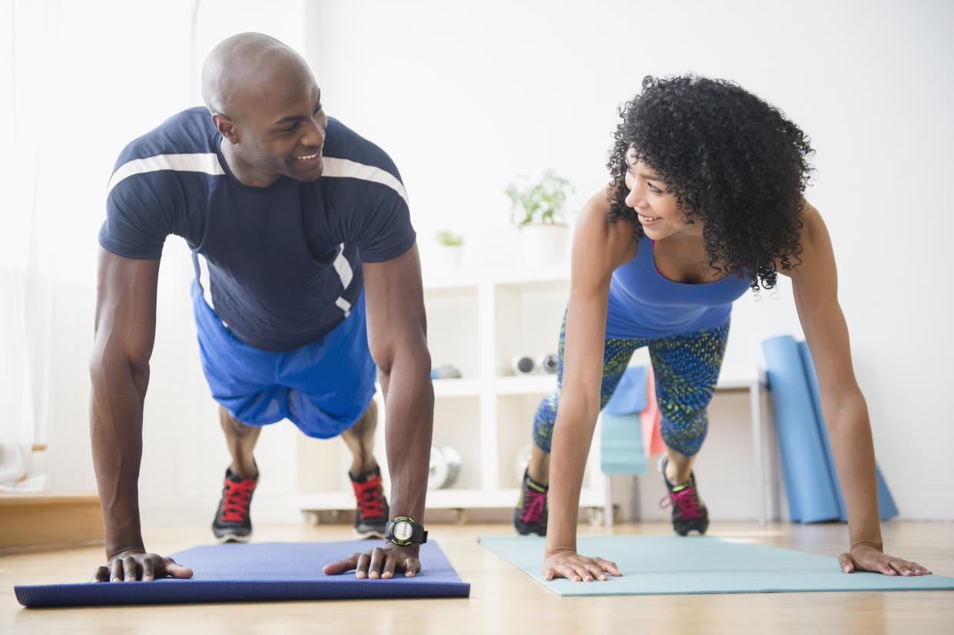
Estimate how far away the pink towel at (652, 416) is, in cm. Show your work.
Endpoints: (647, 367), (661, 454)
Actual span ≈ 34.8 cm
Span in the image = √((661 - 647)² + (454 - 367)²) = 88 px
Focal length ≈ 840 px
Depth = focal length × actual span / span in the image = 840 × 34.8 / 88 = 332.2 cm
